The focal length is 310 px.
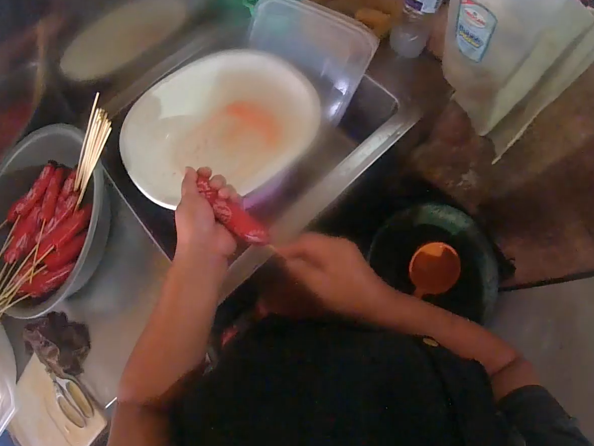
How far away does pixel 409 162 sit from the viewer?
34.08 inches

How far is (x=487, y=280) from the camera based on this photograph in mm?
824

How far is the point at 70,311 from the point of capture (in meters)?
0.436

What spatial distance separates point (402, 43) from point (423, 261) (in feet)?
2.160

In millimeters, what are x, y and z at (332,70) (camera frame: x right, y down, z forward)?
(70, -293, 544)

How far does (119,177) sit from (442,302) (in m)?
0.991

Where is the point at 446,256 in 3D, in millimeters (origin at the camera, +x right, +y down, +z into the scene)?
(485, 104, 920)

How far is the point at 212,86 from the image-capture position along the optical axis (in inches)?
22.10

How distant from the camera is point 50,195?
418 mm

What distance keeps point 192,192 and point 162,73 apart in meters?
0.387

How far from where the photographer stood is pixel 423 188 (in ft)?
2.936

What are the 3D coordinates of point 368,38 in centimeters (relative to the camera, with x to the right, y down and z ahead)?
(12.7, -32.6, 46.9)

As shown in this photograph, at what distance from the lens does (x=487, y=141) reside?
2.137 ft

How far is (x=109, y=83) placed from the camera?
0.535 meters

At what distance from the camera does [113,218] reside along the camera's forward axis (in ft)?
1.500
